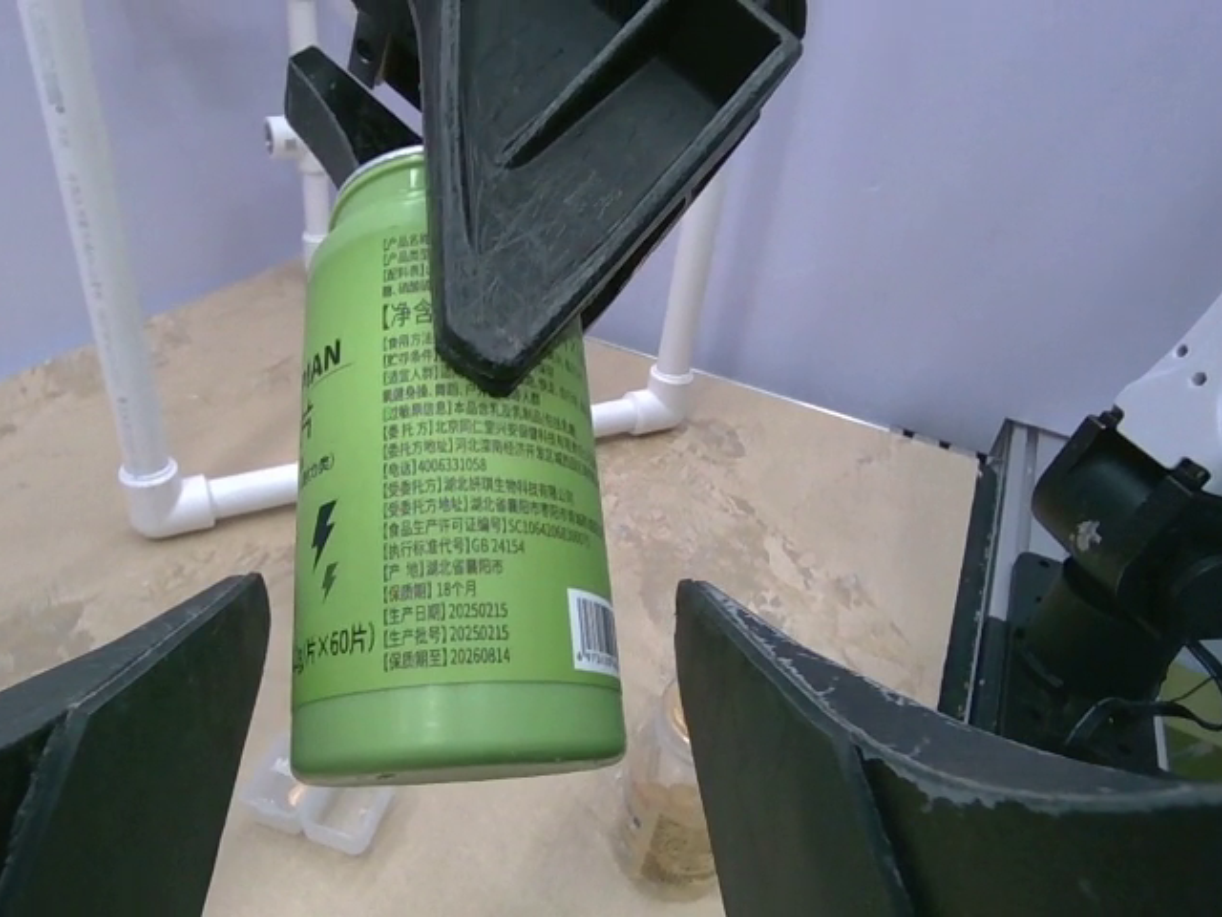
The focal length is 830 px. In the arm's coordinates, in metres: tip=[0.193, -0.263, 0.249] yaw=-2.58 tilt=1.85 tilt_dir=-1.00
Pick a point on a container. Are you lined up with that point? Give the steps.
Container: pixel (455, 673)
Going straight down, the gripper lands at: (468, 598)
Offset right in the picture ≈ 0.000 m
Offset up in the picture ≈ -0.038 m
Picture right, in the arm's axes = (cos(yaw), sin(yaw)) = (cos(-2.58), sin(-2.58)) = (-0.846, -0.533)
Picture up, in the arm's axes = (-sin(yaw), cos(yaw)) = (0.533, -0.846)
Move = offset right * picture right + offset up * picture up = 0.000 * (-0.846, -0.533) + (-0.038) * (0.533, -0.846) = (-0.020, 0.032) m
Target = tip + move = (0.193, -0.263) + (-0.020, 0.032) = (0.173, -0.231) m
Length of the move = sqrt((-0.020)^2 + 0.032^2) = 0.038 m
Lined up (within 0.02 m)? 0.038 >= 0.02, so no
